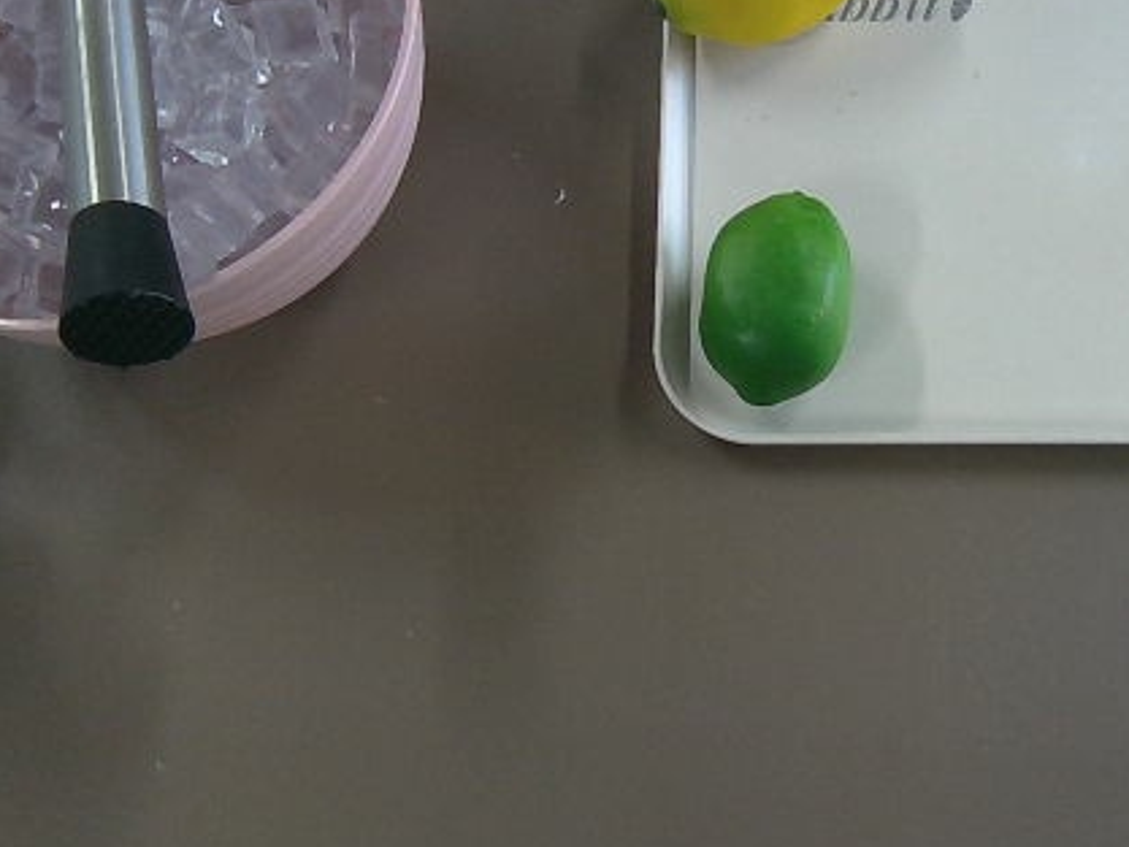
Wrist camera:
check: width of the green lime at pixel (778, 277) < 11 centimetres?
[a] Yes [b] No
[a]
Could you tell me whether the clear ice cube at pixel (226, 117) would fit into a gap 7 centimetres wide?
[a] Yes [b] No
[a]
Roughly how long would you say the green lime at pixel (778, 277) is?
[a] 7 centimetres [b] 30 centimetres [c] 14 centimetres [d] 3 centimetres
[a]
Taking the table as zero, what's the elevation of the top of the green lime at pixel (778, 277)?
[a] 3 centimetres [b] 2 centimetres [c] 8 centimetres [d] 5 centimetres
[d]
